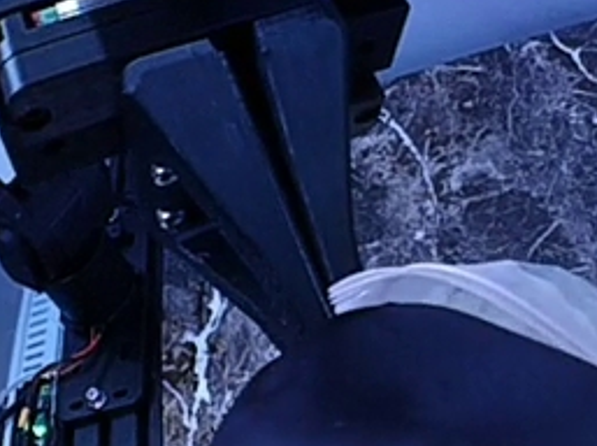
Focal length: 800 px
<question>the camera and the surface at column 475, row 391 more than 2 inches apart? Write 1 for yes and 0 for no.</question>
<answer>1</answer>
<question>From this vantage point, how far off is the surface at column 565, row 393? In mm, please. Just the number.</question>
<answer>84</answer>
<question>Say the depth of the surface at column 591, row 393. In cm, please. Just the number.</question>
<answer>8.5</answer>
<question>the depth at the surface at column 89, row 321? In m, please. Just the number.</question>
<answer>0.553</answer>
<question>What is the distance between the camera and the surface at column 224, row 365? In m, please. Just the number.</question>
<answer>0.518</answer>
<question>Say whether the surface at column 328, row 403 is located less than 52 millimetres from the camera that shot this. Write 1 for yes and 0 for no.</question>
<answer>0</answer>
